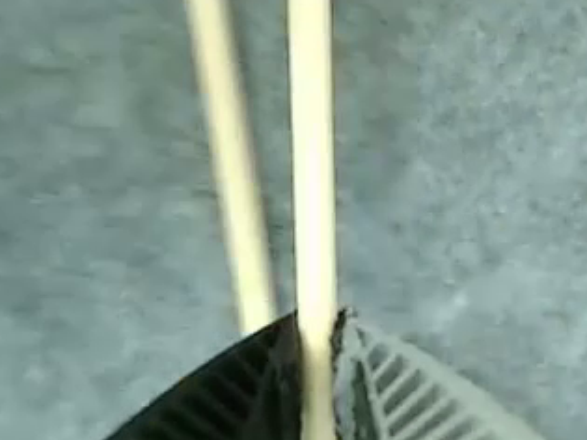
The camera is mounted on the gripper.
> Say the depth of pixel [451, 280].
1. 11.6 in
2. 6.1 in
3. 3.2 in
2
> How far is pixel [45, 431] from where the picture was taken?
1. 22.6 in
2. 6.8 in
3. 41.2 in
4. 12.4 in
2
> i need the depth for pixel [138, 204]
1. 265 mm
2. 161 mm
2
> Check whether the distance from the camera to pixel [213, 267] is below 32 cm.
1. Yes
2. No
1
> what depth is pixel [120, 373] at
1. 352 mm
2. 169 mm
2
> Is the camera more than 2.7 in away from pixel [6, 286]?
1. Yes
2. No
1
